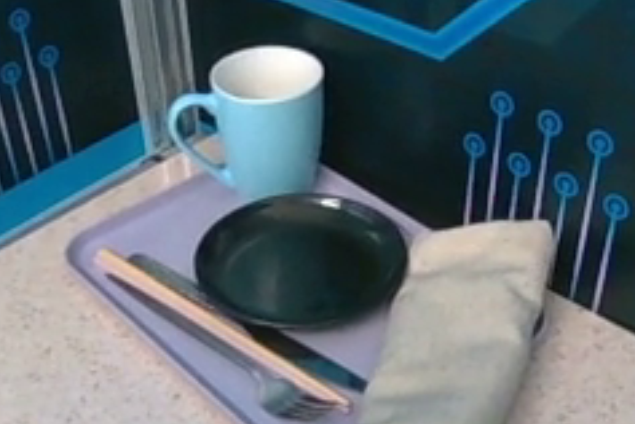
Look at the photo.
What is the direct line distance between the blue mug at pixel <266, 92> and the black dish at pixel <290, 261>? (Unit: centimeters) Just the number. 14
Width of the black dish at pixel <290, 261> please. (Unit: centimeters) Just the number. 15
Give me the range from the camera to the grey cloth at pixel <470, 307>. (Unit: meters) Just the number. 0.68
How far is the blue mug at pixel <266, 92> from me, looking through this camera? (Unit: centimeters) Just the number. 80
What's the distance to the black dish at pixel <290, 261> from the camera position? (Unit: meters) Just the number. 0.75
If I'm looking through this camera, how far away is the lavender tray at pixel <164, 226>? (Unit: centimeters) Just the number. 81
